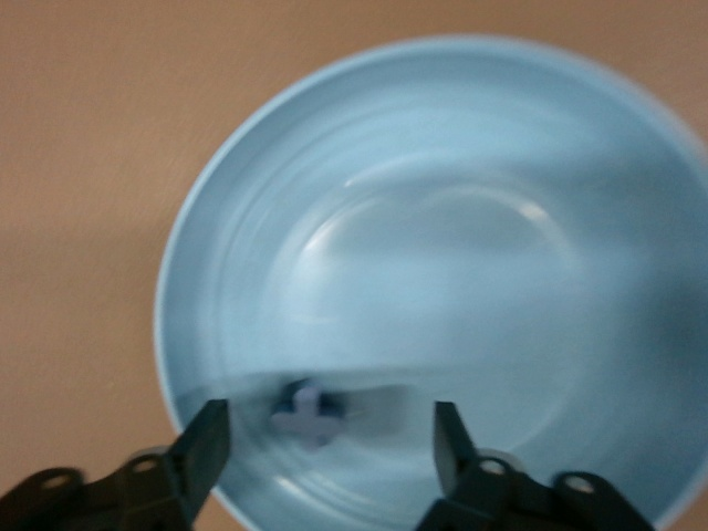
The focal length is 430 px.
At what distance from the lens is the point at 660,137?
12.8cm

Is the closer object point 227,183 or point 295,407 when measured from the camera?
point 227,183

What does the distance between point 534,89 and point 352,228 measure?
7.6cm

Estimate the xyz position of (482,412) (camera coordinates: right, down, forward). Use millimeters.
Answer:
(50, 56, 170)

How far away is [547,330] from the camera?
163 millimetres

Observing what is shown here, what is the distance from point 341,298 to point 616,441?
0.118m

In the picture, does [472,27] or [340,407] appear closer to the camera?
[472,27]

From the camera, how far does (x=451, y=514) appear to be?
85mm

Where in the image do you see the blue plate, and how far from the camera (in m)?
(444, 199), 0.157 m

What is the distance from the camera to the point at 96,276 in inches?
6.94

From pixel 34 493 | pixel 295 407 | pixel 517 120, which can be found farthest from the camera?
pixel 295 407

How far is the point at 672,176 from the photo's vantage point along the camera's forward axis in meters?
0.134

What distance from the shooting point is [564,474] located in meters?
0.106

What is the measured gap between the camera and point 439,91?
142 mm

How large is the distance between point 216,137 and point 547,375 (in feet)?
0.515

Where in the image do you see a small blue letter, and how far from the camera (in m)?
(310,407), 0.168 m

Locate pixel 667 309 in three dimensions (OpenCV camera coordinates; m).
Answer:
(0.110, 0.014, 0.150)

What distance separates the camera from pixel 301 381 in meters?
0.173
